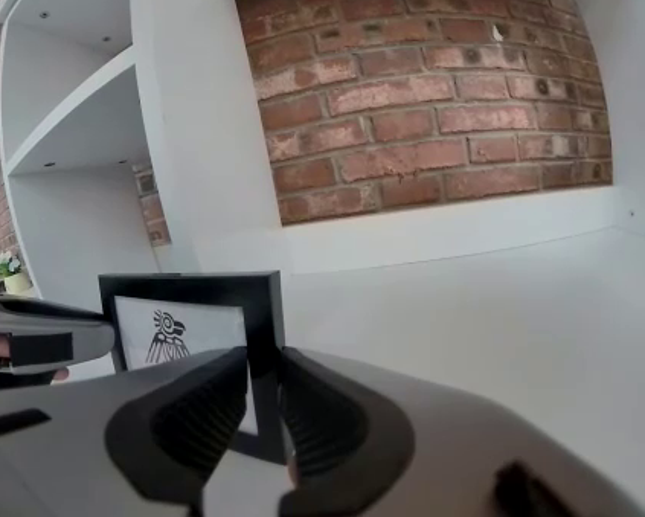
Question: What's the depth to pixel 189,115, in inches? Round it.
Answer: Close to 5 inches.

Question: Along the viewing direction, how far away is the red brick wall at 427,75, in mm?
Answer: Maybe 337 millimetres.

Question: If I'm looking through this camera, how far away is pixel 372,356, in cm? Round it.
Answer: About 20 centimetres.

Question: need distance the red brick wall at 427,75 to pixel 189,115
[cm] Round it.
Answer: About 42 centimetres apart.

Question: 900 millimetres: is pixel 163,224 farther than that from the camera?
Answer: No.

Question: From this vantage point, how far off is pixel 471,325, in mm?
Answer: Its depth is about 210 millimetres.

